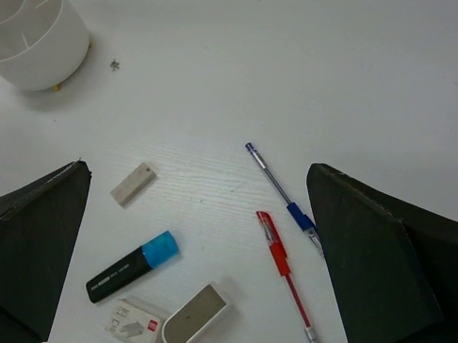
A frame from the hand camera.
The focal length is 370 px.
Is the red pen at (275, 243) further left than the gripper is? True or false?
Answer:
false
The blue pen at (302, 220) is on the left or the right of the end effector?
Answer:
right
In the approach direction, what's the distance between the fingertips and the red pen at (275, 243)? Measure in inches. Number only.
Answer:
2.4
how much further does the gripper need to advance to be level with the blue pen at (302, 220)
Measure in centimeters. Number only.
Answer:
8.1
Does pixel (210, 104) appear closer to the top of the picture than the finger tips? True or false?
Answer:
true
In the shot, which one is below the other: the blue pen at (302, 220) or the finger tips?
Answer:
the blue pen at (302, 220)
